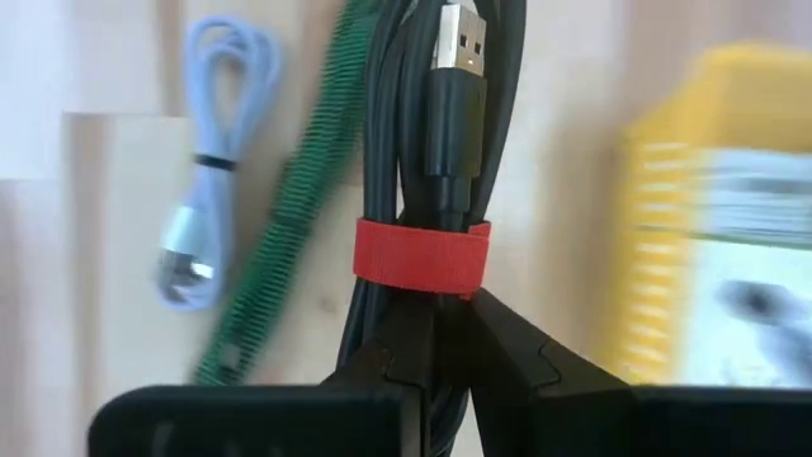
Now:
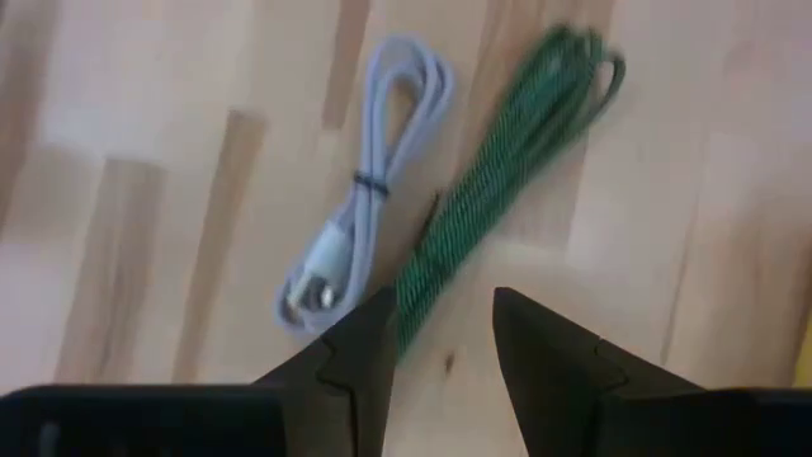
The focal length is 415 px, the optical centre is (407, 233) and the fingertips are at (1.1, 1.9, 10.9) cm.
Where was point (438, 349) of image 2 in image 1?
[311, 295]
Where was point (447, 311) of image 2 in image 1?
[311, 259]
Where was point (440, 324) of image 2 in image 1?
[309, 273]
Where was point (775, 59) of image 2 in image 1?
out of view
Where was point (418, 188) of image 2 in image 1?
[265, 151]
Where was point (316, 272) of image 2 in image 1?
[180, 249]
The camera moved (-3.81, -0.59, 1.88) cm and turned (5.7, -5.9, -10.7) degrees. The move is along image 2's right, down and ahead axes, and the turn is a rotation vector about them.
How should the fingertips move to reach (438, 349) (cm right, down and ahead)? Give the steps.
In image 1: (311, 295)
Lens distortion: small
Corrected for the turn = (311, 295) rotated by (-5.7, 5.9, 10.7) degrees = (340, 321)
Disparity in x = 340 - 438 = -98 px
Pixels from centre = 340 - 407 = -67 px
Depth = (focal length * move right - pixels from centre * move ahead) / disparity = (415 * (-3.81) - (-67) * 1.88) / (-98) = (-1581.15 - (-125.96)) / (-98) = -1455.19 / (-98) = 14.8 cm
Right of the camera = (x - centre x) * depth / focal length = (438 - 407) * 14.8 / 415 = 1.1 cm
Down from the camera = (y - centre y) * depth / focal length = (349 - 233) * 14.8 / 415 = 4.1 cm
Offset = (right, down, depth) - fingertips = (1.1, 4.1, 14.8) - (1.1, 1.9, 10.9) = (0.0, 2.2, 3.9) cm
Between the fingers? no
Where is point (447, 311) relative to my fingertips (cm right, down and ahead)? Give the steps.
In image 1: (311, 259)
Lens distortion: small
Corrected for the turn = (311, 259) rotated by (-5.7, 5.9, 10.7) degrees = (347, 286)
Disparity in x = 347 - 447 = -100 px
Pixels from centre = 347 - 407 = -60 px
Depth = (focal length * move right - pixels from centre * move ahead) / disparity = (415 * (-3.81) - (-60) * 1.88) / (-100) = (-1581.15 - (-112.8)) / (-100) = -1468.35 / (-100) = 14.7 cm
Right of the camera = (x - centre x) * depth / focal length = (447 - 407) * 14.7 / 415 = 1.4 cm
Down from the camera = (y - centre y) * depth / focal length = (311 - 233) * 14.7 / 415 = 2.8 cm
Offset = (right, down, depth) - fingertips = (1.4, 2.8, 14.7) - (1.1, 1.9, 10.9) = (0.3, 0.9, 3.8) cm
Between the fingers? no
